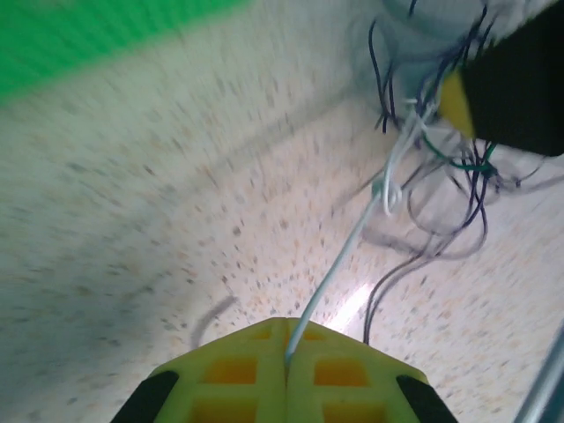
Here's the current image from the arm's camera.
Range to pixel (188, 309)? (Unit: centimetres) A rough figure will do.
About 15 centimetres
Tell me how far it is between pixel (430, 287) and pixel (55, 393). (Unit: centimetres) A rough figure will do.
About 18 centimetres
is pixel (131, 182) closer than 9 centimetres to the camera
No
